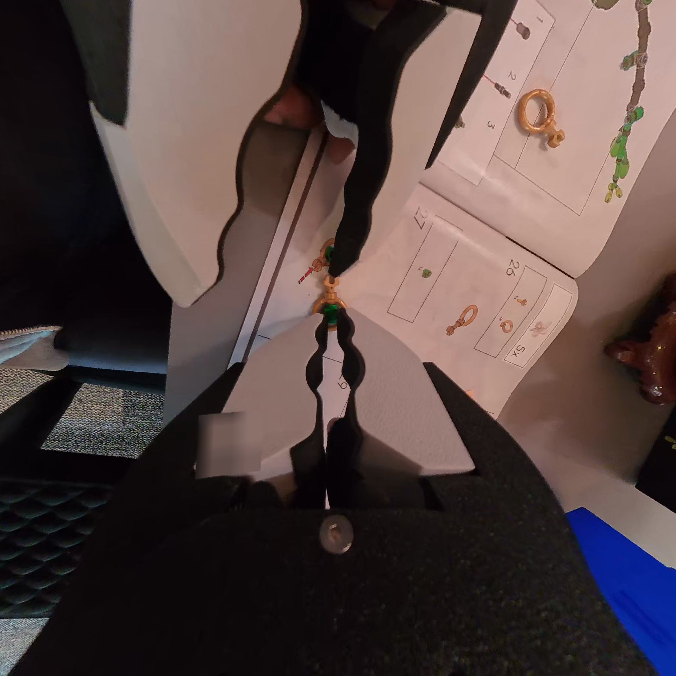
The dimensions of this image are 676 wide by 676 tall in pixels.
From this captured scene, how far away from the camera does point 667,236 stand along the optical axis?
0.605 ft

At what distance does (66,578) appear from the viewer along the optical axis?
0.650 feet

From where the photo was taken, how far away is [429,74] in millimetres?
80

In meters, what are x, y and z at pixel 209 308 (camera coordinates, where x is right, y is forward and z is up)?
(-0.062, 0.137, 0.014)

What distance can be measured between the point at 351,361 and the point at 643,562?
248 millimetres

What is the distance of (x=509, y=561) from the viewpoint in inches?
1.81

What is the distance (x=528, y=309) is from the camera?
17.4 centimetres

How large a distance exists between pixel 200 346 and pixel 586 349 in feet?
0.811

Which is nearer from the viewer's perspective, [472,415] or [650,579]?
[472,415]

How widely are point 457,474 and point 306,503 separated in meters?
0.123

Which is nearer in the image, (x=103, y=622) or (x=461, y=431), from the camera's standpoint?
(x=103, y=622)

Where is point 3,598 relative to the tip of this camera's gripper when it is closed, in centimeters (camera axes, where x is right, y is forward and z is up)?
(-22.5, 4.8, -18.6)

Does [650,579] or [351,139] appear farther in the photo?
[650,579]

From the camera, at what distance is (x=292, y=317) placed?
0.147 m

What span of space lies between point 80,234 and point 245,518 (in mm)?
245

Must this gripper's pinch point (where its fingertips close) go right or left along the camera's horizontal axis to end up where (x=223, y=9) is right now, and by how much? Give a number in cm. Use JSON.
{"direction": "left", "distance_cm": 1.8}

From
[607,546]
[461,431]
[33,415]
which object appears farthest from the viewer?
[33,415]

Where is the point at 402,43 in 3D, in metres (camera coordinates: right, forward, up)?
(0.016, 0.072, 0.075)

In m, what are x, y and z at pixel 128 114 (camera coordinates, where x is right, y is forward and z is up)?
(-0.037, 0.049, 0.039)

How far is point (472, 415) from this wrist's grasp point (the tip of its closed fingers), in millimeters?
83

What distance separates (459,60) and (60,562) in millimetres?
344

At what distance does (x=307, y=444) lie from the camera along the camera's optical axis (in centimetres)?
6.9

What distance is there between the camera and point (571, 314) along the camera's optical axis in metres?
0.182

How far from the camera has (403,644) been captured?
0.126 feet

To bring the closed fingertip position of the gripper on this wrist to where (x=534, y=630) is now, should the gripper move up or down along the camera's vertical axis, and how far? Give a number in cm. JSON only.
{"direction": "down", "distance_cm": 5.1}

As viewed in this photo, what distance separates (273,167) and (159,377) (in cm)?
31.7

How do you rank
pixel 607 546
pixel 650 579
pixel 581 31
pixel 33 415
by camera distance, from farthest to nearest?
pixel 33 415
pixel 607 546
pixel 650 579
pixel 581 31
